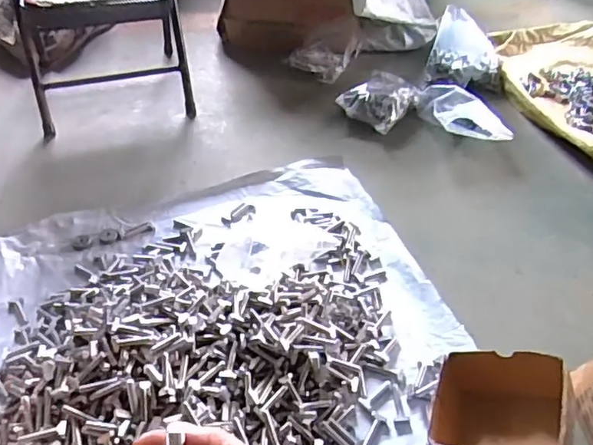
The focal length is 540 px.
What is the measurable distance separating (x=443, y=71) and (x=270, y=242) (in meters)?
0.627

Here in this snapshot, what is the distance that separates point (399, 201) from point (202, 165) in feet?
1.340

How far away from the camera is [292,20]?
1.363 metres

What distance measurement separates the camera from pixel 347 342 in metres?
0.796

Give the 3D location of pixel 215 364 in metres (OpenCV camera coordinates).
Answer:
(-0.109, 0.190, 0.725)

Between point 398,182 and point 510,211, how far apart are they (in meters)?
0.224

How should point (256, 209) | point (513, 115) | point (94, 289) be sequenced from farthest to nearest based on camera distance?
point (513, 115)
point (256, 209)
point (94, 289)

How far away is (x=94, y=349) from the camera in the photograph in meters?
0.705

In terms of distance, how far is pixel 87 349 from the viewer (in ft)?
2.313

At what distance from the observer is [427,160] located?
1151mm

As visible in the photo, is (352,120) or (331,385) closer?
(331,385)

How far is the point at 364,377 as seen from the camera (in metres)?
0.768

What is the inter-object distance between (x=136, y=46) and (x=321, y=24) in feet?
1.703

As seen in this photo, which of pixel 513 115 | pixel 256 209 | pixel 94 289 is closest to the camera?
pixel 94 289

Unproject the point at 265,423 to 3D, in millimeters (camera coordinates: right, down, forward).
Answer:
(-39, 252, 681)

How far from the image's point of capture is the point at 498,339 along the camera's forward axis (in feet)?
2.713

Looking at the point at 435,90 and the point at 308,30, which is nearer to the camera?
the point at 435,90

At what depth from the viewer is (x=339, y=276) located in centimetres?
90.1

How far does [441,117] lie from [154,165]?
604 mm

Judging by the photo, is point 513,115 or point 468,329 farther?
point 513,115

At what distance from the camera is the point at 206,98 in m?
1.287

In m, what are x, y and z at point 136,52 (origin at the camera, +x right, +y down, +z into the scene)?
(-0.432, -0.458, 1.458)

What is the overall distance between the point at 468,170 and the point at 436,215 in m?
0.147
